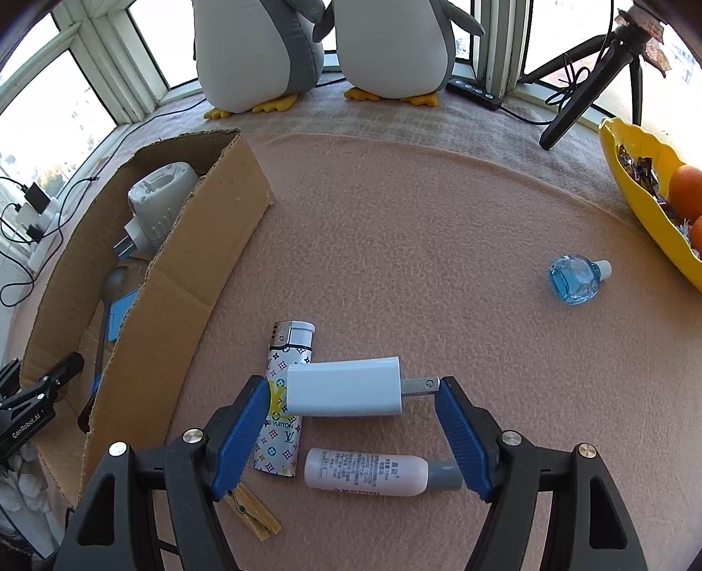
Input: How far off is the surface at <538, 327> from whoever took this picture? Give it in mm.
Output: It's about 134mm away.
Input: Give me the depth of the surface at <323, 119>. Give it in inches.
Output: I'd say 10.2in.
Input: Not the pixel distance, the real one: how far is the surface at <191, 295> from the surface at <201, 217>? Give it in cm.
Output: Approximately 4.3cm.
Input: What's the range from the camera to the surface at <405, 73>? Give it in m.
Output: I'd estimate 0.221m.
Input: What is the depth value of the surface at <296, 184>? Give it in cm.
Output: The camera is 21.1cm from the surface at <296, 184>.
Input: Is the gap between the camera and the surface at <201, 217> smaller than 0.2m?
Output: Yes.
